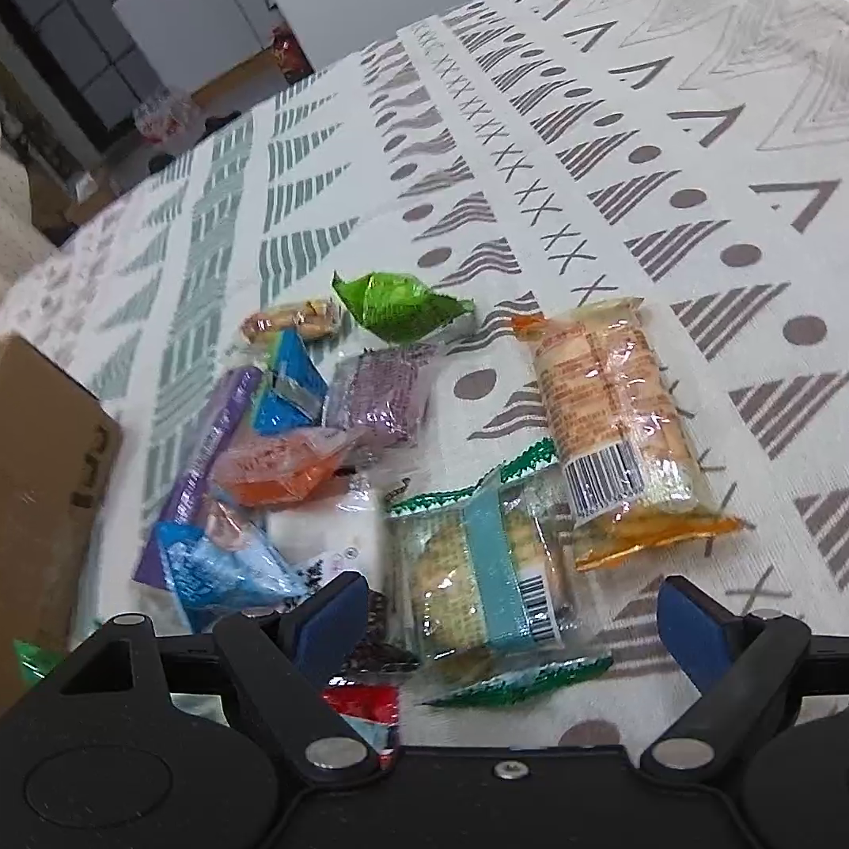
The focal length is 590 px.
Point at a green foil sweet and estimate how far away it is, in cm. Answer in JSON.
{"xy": [396, 307], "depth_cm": 22.8}
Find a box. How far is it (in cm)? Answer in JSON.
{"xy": [39, 443], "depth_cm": 23.0}
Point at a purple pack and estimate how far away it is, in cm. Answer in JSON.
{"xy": [233, 396], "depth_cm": 23.3}
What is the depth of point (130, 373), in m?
0.336
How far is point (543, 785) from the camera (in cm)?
5.3
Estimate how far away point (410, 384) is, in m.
0.219
